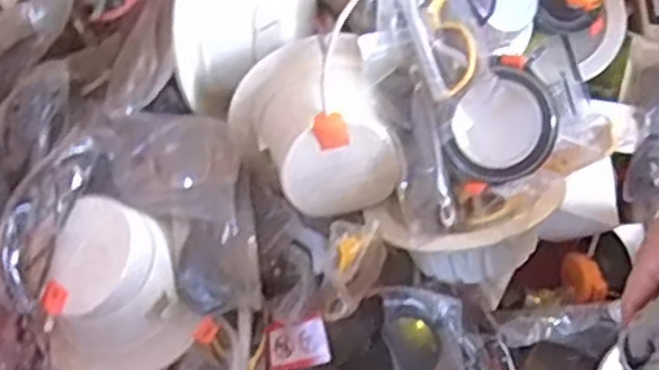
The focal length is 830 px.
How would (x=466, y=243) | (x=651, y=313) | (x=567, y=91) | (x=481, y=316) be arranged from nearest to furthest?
(x=651, y=313) → (x=466, y=243) → (x=481, y=316) → (x=567, y=91)

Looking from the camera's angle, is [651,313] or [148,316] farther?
[148,316]

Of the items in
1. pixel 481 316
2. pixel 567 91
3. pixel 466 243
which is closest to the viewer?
pixel 466 243

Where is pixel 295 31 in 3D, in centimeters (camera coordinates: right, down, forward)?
(-2.9, -13.1, 70.9)

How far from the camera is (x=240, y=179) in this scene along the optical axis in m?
0.738

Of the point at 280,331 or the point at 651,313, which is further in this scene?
the point at 280,331

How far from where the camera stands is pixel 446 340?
0.708 m

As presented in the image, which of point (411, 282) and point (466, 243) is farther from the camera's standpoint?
point (411, 282)

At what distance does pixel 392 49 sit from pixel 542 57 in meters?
0.226

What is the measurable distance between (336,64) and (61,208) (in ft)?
0.852

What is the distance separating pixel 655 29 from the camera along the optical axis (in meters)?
0.881

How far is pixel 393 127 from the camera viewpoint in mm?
681

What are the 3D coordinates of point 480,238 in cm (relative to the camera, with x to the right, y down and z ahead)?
(11.8, 4.1, 64.2)

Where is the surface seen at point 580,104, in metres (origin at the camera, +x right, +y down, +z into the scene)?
(0.252, -0.080, 0.807)

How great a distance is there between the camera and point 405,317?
0.729 meters

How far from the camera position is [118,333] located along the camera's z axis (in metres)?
0.756

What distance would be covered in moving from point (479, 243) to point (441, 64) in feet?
0.475

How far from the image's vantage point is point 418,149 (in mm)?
677

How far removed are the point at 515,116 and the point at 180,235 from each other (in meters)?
0.305

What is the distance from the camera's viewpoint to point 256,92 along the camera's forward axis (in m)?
0.705

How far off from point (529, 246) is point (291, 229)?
0.711 ft

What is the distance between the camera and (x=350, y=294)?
67.8 cm

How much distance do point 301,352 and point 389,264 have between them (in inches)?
4.55
